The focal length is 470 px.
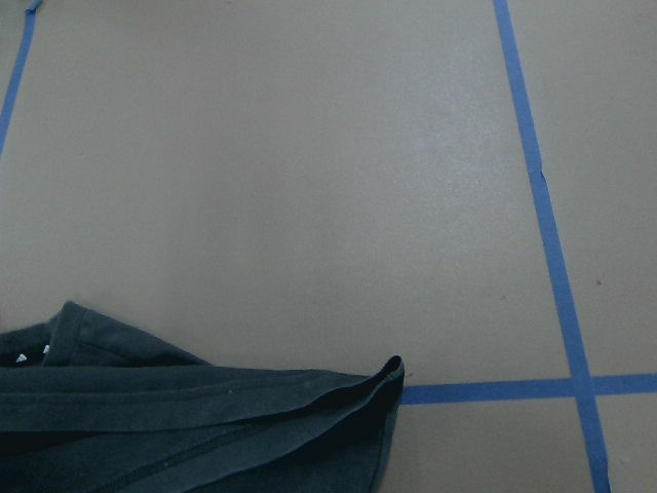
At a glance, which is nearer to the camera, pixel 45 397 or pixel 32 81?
pixel 45 397

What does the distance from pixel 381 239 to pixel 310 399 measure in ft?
0.349

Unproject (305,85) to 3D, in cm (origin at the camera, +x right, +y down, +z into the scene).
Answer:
(-1.8, -11.9, 35.6)

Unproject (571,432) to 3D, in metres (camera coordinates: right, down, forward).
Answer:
(0.127, 0.099, 0.249)

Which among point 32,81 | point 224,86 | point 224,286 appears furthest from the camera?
point 32,81

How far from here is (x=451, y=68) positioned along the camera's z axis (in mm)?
344

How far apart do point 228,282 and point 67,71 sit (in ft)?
0.804

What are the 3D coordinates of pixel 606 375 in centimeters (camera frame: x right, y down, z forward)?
(15.0, 7.1, 25.7)

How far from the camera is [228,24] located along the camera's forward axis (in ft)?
1.279

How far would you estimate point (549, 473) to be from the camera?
243 mm

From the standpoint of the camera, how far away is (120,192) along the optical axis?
343mm

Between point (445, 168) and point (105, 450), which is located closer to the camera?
point (105, 450)

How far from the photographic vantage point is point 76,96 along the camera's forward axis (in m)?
0.383

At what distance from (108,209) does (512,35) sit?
0.319 m

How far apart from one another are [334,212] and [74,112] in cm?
23.1

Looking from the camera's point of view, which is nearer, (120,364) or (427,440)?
(427,440)

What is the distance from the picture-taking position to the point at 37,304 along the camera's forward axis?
0.320m

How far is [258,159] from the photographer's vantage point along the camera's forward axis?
338 mm

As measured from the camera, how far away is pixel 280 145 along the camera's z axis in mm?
340

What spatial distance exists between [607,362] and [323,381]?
15.6 centimetres

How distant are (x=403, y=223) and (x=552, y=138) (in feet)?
0.375

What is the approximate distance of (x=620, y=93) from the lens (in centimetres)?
31.8

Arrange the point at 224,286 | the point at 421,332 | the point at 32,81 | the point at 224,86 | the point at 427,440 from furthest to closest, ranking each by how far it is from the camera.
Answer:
the point at 32,81 → the point at 224,86 → the point at 224,286 → the point at 421,332 → the point at 427,440
